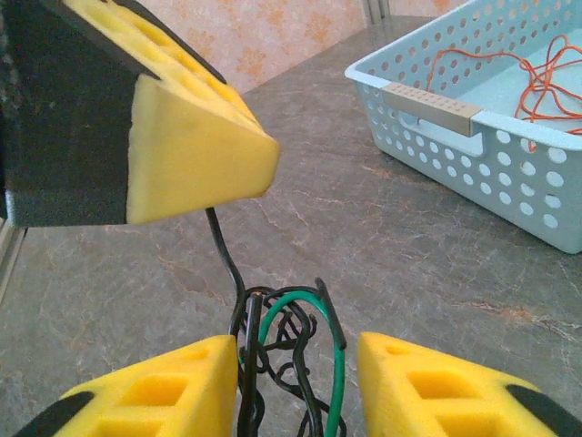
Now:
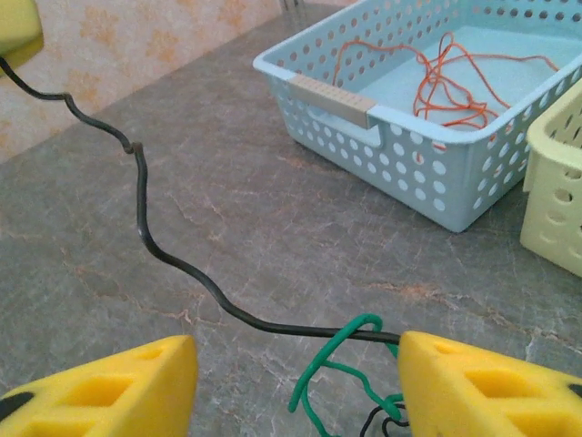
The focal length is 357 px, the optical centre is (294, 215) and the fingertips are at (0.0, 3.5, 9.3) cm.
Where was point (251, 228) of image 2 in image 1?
[335, 236]
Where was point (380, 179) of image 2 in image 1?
[477, 192]
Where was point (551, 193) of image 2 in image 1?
out of view
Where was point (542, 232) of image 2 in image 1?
out of view
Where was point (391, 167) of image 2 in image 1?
[492, 178]
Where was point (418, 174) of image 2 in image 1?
[526, 186]
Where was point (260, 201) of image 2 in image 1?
[344, 210]
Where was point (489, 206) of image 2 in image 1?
out of view
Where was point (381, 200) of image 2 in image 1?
[477, 214]
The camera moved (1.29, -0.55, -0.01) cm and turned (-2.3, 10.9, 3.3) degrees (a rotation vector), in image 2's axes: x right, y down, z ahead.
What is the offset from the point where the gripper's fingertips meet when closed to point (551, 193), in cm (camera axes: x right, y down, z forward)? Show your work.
In image 1: out of view, so can't triangulate
Depth ~ 16.8 cm
Right of the camera ~ 12.3 cm
Down from the camera ~ -1.1 cm
Offset = (right, down, depth) - fingertips = (12.3, -1.1, 16.8) - (0.0, 3.5, 9.3) = (12.3, -4.6, 7.5) cm
Between the fingers? no
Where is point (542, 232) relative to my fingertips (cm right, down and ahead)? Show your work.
In image 1: out of view, so can't triangulate
Depth ~ 19.0 cm
Right of the camera ~ 13.4 cm
Down from the camera ~ 0.9 cm
Offset = (right, down, depth) - fingertips = (13.4, 0.9, 19.0) - (0.0, 3.5, 9.3) = (13.4, -2.6, 9.7) cm
Between the fingers? no
